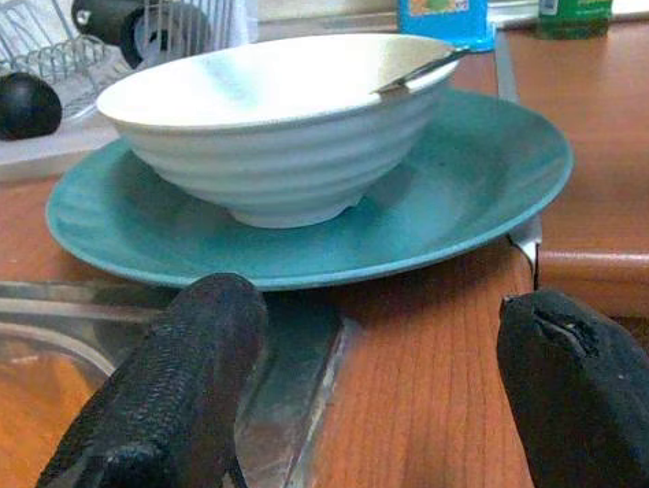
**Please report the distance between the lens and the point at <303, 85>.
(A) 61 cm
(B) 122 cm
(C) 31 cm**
(C) 31 cm

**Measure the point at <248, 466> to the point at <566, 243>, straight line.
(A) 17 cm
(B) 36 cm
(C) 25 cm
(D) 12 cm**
(A) 17 cm

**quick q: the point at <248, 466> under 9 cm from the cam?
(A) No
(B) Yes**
(A) No

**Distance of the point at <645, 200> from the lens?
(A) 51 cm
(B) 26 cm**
(B) 26 cm

